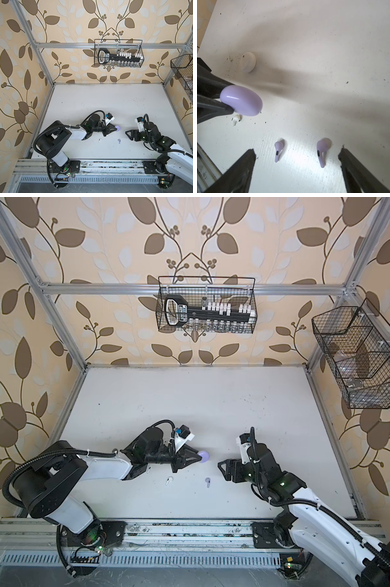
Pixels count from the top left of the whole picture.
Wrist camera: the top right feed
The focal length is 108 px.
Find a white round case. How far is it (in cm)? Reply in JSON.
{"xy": [248, 62], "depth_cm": 26.5}
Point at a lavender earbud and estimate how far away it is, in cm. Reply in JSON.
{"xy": [322, 150], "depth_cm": 14.7}
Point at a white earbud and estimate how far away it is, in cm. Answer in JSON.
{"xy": [235, 119], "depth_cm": 25.4}
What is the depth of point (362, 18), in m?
0.170
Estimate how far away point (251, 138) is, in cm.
23.1
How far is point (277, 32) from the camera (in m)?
0.264
